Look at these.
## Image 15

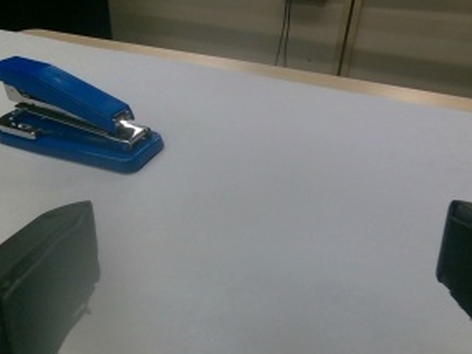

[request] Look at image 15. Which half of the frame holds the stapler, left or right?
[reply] left
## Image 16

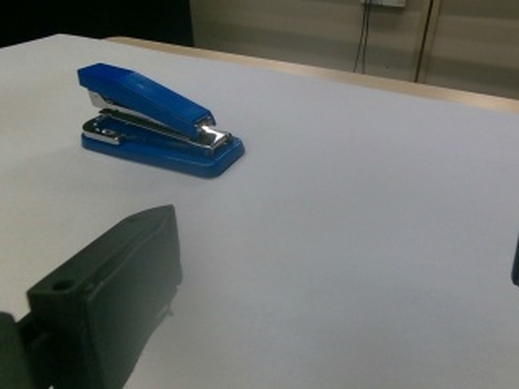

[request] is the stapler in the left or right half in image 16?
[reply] left
